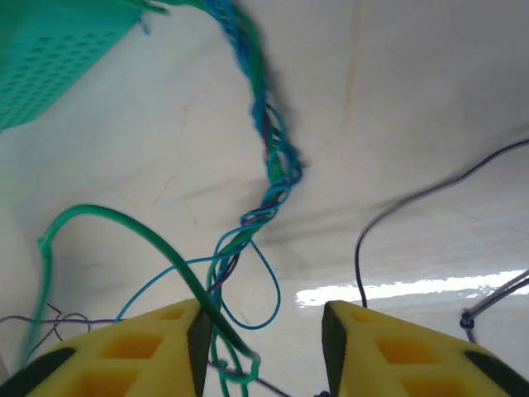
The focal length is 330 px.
Say whether the teal basket at [52, 39] is left of the gripper. -> yep
left/right + up/down from the tool axis to the small knot at [467, 322]
Roughly is fine. Answer in a sentence. -> 9 cm right and 4 cm down should do it.
how much further forward from the jaw tips to the teal basket at [52, 39]
Roughly is fine. Tell me briefly. -> 12 cm along the approach axis.
